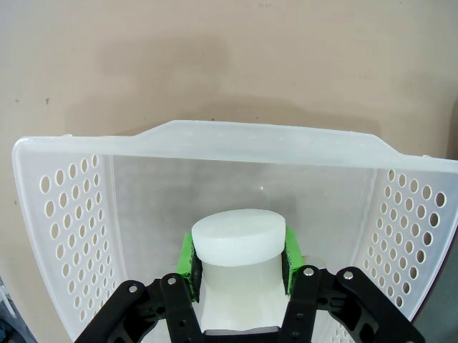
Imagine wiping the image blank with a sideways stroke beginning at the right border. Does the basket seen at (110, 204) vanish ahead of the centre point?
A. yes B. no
B

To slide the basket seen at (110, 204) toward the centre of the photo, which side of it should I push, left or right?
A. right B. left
B

